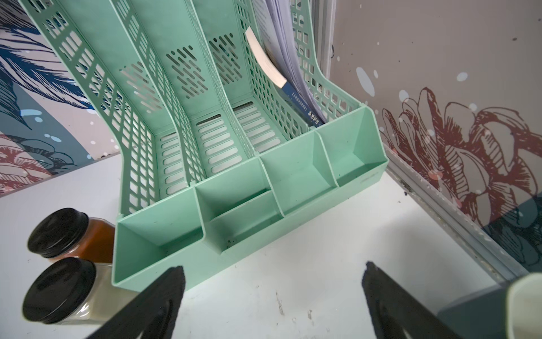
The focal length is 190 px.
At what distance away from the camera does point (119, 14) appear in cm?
22.5

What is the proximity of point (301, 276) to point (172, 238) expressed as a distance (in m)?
0.17

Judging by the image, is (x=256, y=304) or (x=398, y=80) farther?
(x=398, y=80)

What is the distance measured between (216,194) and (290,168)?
0.11 m

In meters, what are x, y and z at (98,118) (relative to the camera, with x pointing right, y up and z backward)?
(-0.378, 0.101, -0.414)

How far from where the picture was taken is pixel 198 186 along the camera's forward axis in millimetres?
222

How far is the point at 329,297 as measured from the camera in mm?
212

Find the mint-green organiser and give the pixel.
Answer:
(240,205)

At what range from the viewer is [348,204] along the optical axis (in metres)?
0.28

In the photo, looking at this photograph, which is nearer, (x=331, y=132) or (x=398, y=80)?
(x=331, y=132)

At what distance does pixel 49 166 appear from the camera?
1.394ft

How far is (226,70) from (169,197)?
0.999ft

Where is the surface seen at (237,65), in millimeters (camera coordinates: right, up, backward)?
(-74, 210, -419)

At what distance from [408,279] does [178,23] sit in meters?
0.49

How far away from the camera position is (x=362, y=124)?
27.8 centimetres

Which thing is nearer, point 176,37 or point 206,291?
point 206,291

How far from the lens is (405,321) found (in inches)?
2.60

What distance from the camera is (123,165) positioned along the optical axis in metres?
0.25
